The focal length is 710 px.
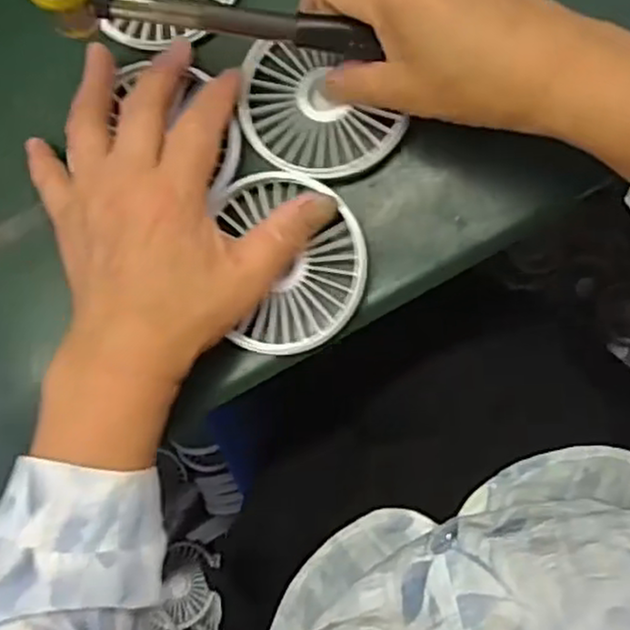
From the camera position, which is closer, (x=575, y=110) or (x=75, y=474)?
(x=575, y=110)

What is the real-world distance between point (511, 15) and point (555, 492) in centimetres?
26.3

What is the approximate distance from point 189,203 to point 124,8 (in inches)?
3.37

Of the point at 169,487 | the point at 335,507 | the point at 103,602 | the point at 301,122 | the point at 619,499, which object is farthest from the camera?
the point at 169,487

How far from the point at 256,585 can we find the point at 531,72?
0.35 m

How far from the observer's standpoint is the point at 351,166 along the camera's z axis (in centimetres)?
34.1

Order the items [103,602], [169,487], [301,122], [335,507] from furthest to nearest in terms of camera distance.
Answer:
[169,487] > [335,507] > [301,122] > [103,602]

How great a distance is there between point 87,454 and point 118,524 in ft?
0.12

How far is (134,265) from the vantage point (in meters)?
0.32

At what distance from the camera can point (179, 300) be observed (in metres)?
0.32

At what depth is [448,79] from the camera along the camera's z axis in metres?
0.28

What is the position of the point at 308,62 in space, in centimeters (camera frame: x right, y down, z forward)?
(-0.3, -12.8, 35.2)

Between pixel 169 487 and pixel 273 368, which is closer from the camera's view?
pixel 273 368

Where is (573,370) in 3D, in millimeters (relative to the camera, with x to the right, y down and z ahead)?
(173, 36, 470)

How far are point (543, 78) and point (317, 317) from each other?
15.2cm

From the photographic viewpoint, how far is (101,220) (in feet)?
1.08

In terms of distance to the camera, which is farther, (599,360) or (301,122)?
(599,360)

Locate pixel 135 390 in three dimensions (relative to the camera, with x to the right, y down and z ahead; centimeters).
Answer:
(-7.7, 3.2, 32.0)

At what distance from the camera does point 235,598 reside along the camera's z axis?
0.49 meters

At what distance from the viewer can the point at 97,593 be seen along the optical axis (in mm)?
315

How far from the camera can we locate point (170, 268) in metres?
0.32

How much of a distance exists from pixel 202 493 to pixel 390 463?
414 millimetres

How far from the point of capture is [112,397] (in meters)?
0.32
